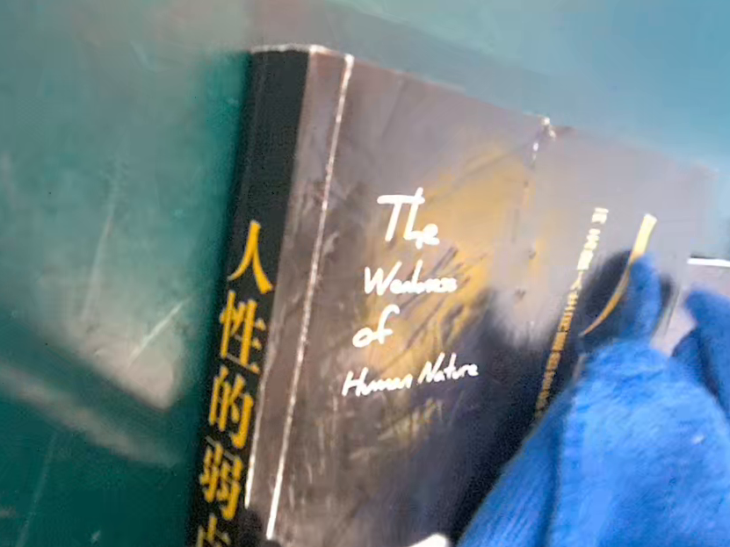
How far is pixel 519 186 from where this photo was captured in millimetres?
123

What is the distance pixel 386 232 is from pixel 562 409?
0.215 feet

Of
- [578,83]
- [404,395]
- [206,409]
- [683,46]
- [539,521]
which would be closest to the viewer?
[206,409]

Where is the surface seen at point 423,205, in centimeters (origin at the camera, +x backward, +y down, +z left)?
(-10.4, -1.1, -0.9)

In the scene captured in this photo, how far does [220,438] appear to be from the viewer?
3.69 inches

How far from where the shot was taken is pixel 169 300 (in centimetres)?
8.6

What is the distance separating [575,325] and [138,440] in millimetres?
110

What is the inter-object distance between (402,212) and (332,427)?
3.6 cm

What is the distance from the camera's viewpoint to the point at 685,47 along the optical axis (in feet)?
0.685

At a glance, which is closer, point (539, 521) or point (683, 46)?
point (539, 521)

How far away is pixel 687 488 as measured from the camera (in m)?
0.143

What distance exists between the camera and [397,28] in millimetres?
108

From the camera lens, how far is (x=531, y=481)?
0.462 ft

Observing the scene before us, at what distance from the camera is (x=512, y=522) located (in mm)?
139

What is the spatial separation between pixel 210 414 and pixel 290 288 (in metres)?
0.024

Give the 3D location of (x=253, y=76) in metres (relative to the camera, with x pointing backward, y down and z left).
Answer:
(-0.085, -0.028, 0.017)

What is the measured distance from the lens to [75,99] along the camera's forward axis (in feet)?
0.220

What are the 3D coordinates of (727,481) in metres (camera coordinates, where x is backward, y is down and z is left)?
(-0.147, 0.038, -0.071)

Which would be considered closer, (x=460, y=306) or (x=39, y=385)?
(x=39, y=385)

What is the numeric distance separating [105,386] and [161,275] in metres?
0.017

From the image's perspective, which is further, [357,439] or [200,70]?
[357,439]

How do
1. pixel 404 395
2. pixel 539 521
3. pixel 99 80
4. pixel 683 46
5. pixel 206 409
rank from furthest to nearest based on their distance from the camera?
pixel 683 46 → pixel 539 521 → pixel 404 395 → pixel 206 409 → pixel 99 80
